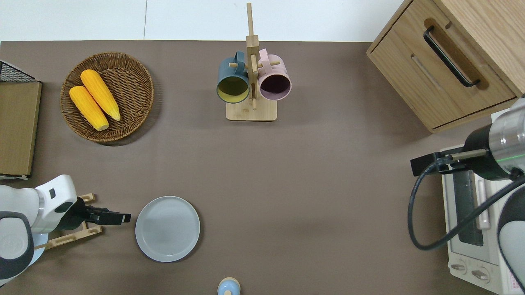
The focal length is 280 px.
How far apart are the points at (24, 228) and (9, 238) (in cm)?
2.7
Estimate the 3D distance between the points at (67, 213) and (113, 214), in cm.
9.0
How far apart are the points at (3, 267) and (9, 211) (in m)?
0.094
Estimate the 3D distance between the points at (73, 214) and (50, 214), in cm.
5.7
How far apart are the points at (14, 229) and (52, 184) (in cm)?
11.6
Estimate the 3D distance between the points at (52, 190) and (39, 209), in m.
0.041
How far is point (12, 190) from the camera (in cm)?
51.6
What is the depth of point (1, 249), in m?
0.441
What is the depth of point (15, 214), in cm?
48.5
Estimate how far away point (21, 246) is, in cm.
46.8
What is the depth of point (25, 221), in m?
0.490
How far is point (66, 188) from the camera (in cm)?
55.9
